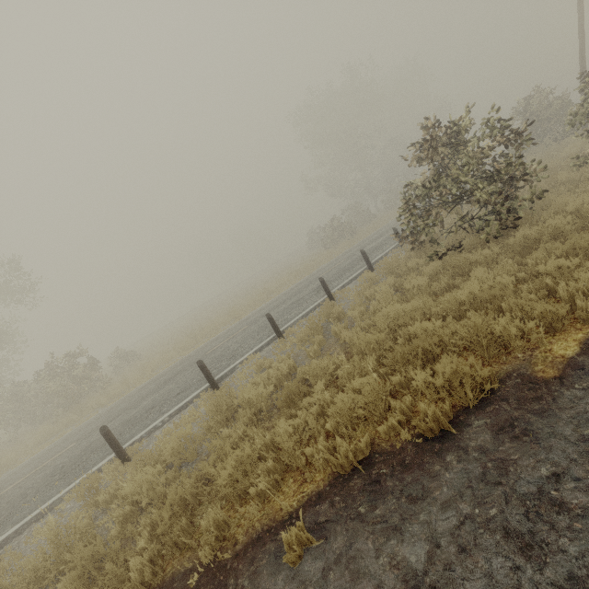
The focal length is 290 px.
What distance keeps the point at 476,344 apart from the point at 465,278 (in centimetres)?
310

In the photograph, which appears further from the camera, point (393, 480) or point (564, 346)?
point (564, 346)

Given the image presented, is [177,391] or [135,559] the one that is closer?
[135,559]

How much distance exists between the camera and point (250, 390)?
226 inches

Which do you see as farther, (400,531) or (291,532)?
(291,532)

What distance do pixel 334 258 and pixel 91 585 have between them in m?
19.9

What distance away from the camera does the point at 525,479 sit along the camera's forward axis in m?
2.76

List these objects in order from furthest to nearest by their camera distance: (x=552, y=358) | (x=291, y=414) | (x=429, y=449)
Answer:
(x=291, y=414) → (x=552, y=358) → (x=429, y=449)

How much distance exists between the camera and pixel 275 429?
519 centimetres

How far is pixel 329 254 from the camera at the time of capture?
24031 millimetres

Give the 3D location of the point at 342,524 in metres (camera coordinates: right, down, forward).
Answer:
(0.53, 2.51, 3.22)

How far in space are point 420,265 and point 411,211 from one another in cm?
171

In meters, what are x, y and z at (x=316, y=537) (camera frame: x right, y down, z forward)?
(0.24, 2.68, 3.24)

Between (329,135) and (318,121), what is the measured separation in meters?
2.34

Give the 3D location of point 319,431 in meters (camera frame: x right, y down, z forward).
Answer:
(0.40, 2.14, 4.62)

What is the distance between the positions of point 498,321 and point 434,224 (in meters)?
5.01

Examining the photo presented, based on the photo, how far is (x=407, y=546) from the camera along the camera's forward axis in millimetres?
2750

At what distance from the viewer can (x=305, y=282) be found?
17094 millimetres

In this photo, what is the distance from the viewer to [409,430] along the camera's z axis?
12.8 ft

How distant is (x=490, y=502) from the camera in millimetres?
2734

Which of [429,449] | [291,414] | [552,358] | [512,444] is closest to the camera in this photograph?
[512,444]

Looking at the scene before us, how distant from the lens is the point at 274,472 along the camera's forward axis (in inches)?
168
